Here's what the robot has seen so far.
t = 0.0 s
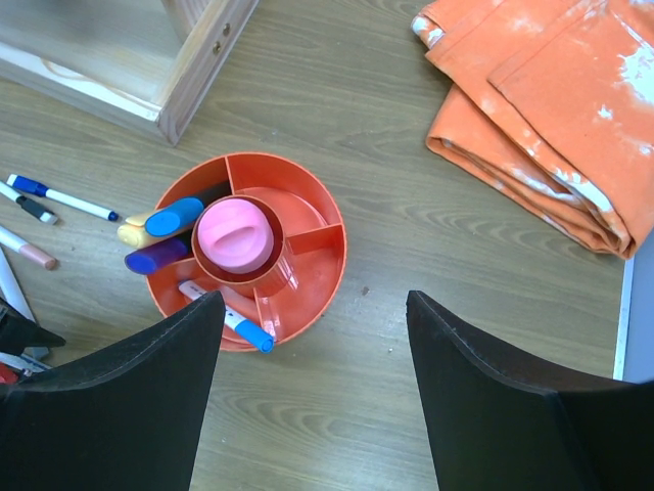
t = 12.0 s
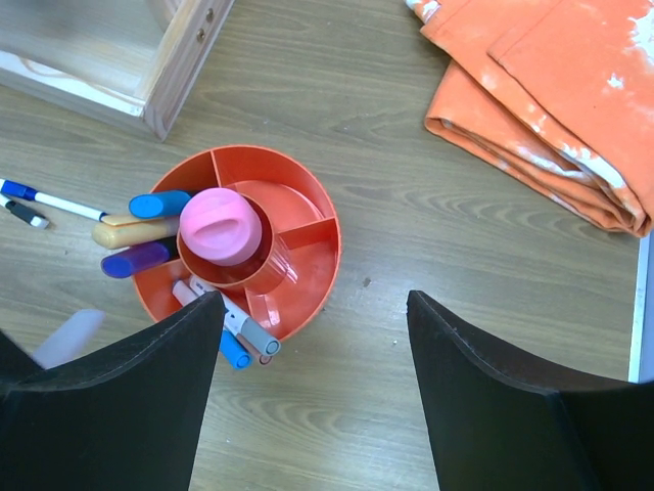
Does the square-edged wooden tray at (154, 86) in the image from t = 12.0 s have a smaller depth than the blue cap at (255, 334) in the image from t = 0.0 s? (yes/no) No.
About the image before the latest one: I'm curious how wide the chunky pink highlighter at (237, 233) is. About 0.047 metres.
